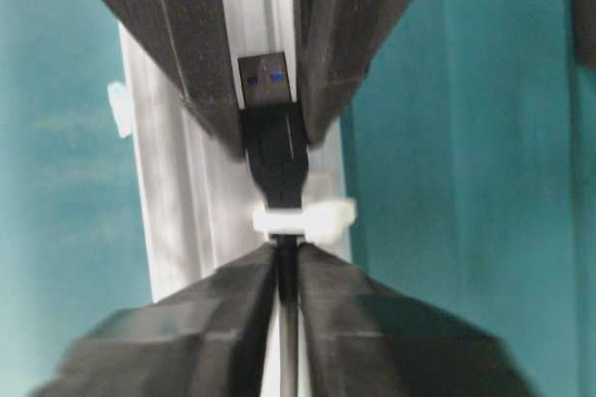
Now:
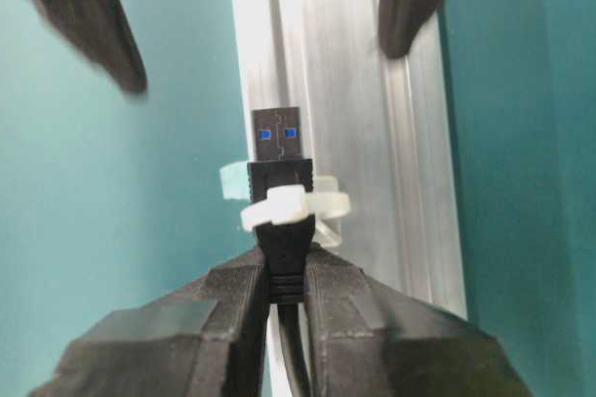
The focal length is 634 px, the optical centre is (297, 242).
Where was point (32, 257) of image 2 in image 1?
out of view
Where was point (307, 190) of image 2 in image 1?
moved
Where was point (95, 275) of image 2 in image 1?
out of view
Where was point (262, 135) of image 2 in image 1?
moved
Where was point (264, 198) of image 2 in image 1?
moved
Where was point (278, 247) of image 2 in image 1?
moved
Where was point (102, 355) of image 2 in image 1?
on the gripper
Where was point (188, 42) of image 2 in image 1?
out of view
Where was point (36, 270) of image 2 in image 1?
out of view
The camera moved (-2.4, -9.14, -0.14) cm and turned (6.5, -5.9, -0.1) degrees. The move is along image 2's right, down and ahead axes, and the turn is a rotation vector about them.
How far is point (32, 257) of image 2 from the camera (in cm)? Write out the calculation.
Same point in image 1: out of view, so can't triangulate
Depth ≈ 21.4 cm
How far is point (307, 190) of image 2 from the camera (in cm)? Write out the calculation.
Same point in image 1: it moved, so can't triangulate
Depth ≈ 13.9 cm
